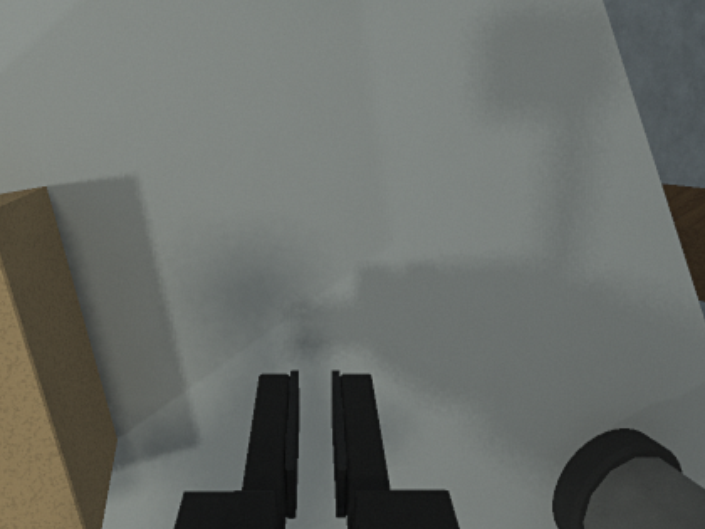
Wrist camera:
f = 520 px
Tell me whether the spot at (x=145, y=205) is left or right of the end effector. Confirmed: left.
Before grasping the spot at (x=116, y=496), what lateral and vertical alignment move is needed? 10 cm to the left and 12 cm down to line up with the spot at (x=116, y=496).
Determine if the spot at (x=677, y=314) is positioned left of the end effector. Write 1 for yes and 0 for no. 0
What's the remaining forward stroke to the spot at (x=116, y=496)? It's 7 cm.
